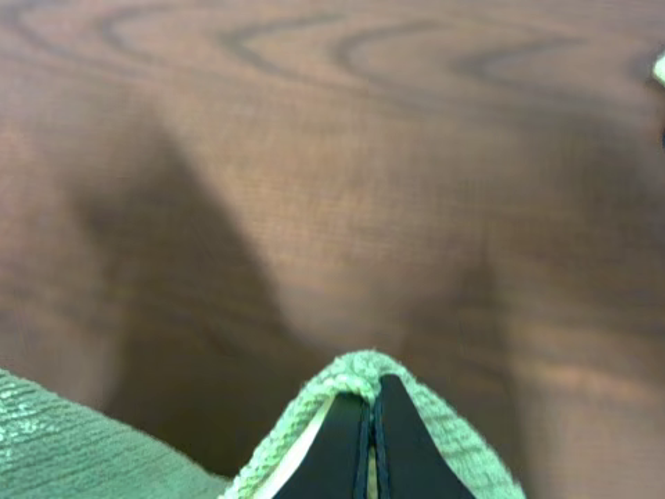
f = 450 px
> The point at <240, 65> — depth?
370 mm
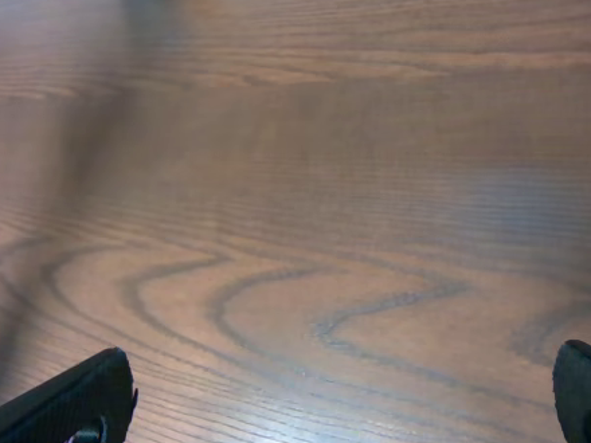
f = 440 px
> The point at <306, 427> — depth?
299 mm
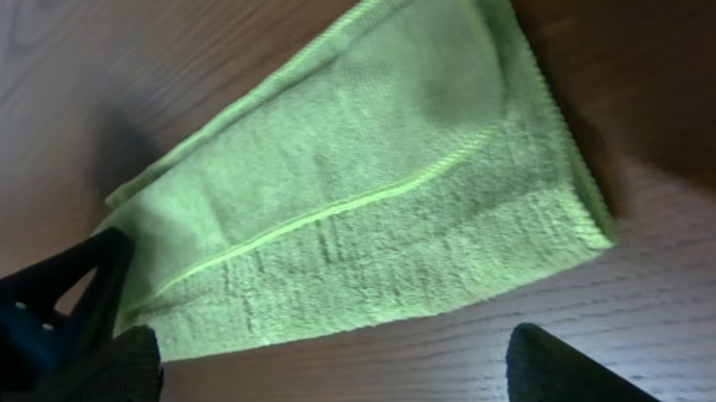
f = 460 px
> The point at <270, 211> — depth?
217 mm
